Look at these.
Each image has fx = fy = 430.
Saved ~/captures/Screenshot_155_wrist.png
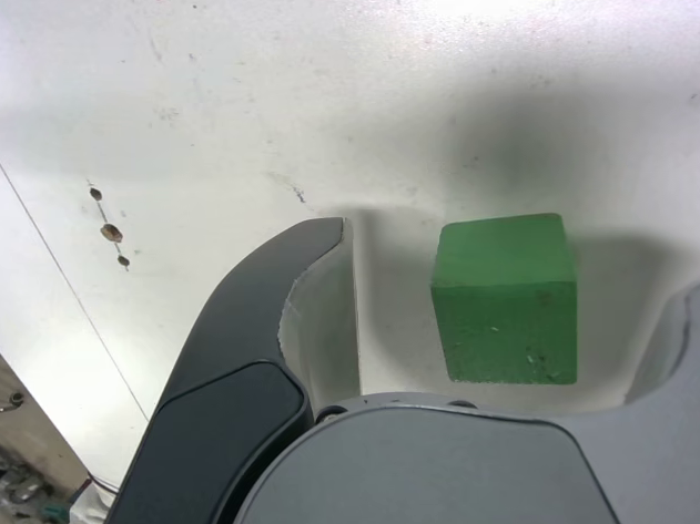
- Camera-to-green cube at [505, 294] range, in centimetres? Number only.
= 12.0
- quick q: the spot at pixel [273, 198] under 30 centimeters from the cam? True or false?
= True
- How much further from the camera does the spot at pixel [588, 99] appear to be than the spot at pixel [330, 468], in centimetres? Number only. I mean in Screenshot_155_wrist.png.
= 7.0
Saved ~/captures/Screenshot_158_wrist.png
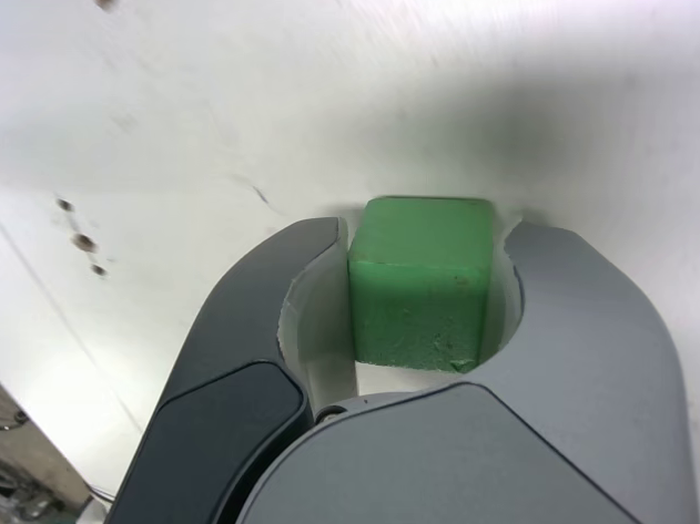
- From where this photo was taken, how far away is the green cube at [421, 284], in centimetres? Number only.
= 11.4
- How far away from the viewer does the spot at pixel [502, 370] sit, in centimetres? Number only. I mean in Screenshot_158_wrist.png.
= 6.4
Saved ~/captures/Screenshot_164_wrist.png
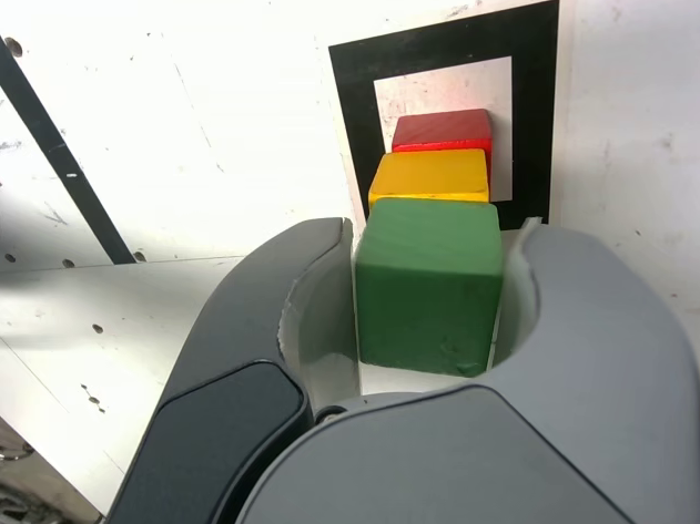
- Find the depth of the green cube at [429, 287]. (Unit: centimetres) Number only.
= 11.1
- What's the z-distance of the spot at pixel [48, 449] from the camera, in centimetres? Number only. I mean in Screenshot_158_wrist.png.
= 220.5
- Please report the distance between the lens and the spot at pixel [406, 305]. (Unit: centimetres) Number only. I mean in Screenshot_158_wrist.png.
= 11.8
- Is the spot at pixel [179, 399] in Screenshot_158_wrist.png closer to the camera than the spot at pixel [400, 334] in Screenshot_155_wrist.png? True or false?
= True
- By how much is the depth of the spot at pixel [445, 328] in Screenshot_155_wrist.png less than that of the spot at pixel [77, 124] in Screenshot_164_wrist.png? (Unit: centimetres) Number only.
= 11.5
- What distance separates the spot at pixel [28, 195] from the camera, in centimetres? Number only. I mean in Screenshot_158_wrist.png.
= 20.1
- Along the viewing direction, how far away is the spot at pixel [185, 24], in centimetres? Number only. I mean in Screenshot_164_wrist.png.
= 20.4
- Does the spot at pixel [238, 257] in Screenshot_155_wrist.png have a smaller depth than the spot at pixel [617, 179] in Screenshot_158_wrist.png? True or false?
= False
